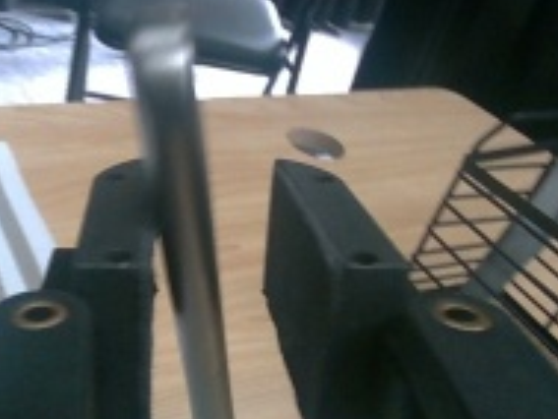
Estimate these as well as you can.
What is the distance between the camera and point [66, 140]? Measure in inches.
17.7 in, roughly.
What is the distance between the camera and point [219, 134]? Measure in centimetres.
That's 52.1 cm.
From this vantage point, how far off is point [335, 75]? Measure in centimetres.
That's 232.8 cm.
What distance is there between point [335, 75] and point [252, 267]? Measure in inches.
79.1 in or so.
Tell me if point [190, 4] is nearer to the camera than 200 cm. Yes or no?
yes
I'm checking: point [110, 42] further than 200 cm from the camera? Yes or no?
no
